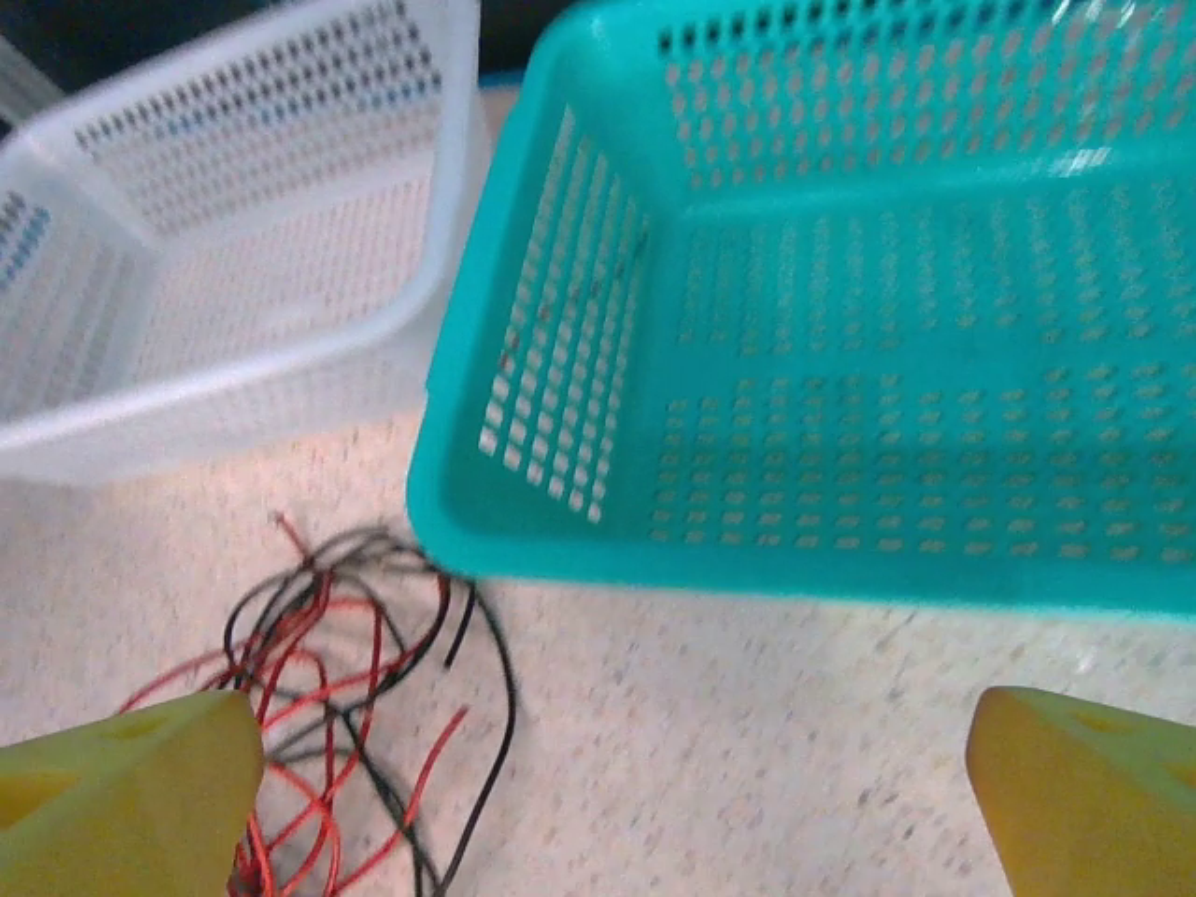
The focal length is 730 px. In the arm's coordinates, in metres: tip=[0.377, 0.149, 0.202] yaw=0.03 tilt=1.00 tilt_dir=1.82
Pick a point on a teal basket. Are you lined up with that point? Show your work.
Teal basket: pixel (825, 307)
Where the gripper would land if lowered straight down: (787, 811)
Offset right in the picture ~ 0.043 m
Offset up in the picture ~ 0.205 m
Picture right, in the arm's axes = (cos(yaw), sin(yaw)) = (cos(0.03), sin(0.03)) = (1.000, 0.030)
Picture up, in the arm's axes = (-sin(yaw), cos(yaw)) = (-0.030, 1.000)
Move = offset right * picture right + offset up * picture up = 0.043 * (1.000, 0.030) + 0.205 * (-0.030, 1.000) = (0.037, 0.206) m
Goal = tip + move = (0.377, 0.149) + (0.037, 0.206) = (0.414, 0.355) m
Distance to move = sqrt(0.037**2 + 0.206**2) = 0.209 m
Lined up (within 0.02 m)? 0.209 >= 0.02, so no
